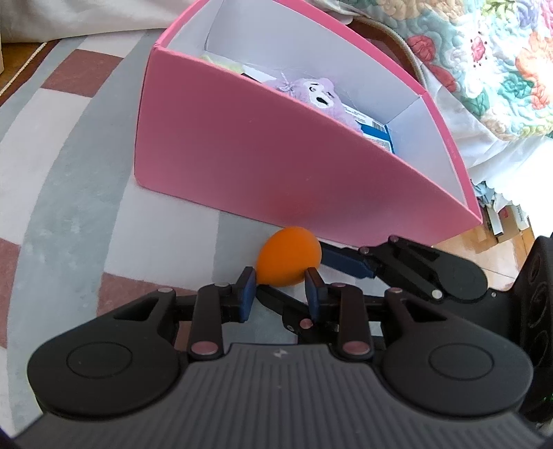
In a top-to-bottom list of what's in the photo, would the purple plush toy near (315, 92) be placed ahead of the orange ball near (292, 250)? yes
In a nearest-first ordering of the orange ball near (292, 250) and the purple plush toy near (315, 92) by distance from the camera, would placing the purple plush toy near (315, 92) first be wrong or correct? wrong
